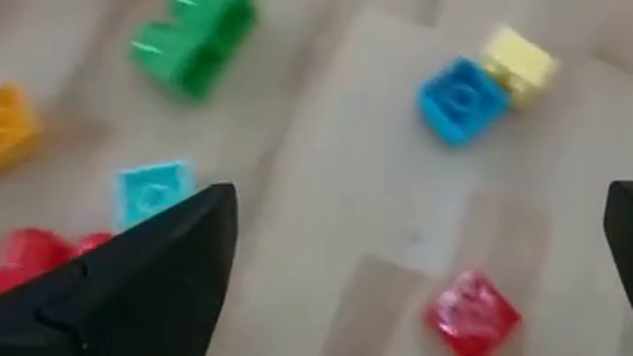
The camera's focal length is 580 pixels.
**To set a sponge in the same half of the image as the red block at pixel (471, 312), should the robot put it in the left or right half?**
right

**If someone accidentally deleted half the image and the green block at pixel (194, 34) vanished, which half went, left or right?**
left

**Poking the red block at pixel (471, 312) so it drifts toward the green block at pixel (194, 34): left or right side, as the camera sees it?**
right

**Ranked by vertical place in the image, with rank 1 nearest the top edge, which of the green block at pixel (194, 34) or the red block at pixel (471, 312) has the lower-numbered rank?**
the green block

